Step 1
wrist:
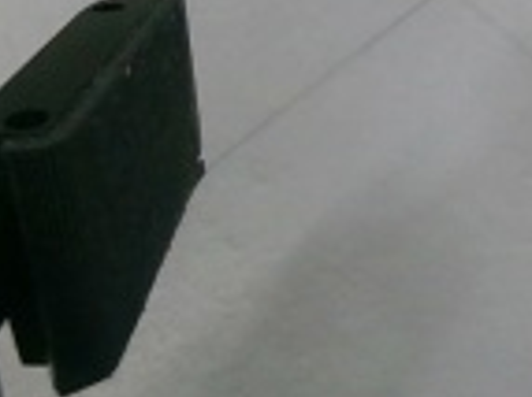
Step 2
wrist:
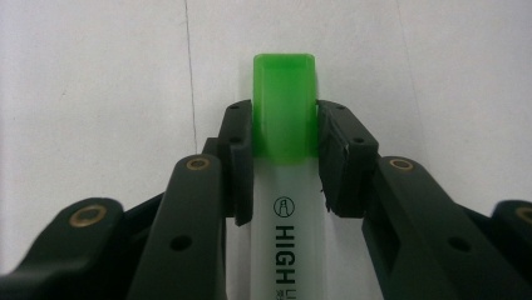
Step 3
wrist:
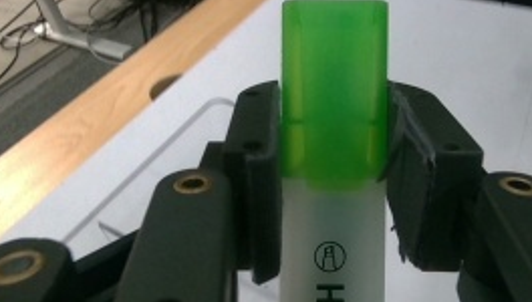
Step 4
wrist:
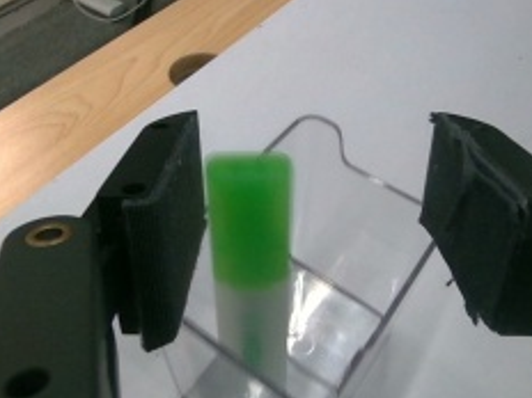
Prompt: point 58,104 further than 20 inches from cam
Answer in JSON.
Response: {"value": false}

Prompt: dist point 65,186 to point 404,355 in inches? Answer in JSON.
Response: {"value_in": 8.1}

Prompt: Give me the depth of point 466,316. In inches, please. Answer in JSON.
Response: {"value_in": 9.5}

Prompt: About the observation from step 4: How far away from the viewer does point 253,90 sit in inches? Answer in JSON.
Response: {"value_in": 13.8}

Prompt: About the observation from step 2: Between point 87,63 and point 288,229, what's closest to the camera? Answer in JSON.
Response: {"value": "point 288,229"}

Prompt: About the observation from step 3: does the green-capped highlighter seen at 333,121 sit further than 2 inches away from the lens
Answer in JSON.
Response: {"value": true}

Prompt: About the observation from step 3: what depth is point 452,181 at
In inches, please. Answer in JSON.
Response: {"value_in": 3.0}

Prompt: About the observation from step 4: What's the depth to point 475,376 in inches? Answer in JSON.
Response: {"value_in": 8.7}

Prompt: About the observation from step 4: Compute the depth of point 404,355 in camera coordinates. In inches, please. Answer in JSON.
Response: {"value_in": 9.0}

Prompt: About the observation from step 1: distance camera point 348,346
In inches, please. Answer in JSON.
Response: {"value_in": 5.3}

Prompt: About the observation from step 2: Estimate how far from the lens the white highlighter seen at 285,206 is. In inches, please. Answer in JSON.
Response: {"value_in": 3.5}

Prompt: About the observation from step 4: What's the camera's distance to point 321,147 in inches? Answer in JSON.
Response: {"value_in": 7.4}

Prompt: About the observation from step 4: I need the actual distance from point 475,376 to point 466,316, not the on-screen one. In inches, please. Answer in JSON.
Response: {"value_in": 1.2}

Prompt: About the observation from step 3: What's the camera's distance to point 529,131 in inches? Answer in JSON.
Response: {"value_in": 12.9}

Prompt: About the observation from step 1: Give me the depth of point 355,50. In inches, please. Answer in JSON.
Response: {"value_in": 6.1}

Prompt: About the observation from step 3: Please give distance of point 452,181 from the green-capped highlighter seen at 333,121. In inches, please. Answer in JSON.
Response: {"value_in": 1.1}

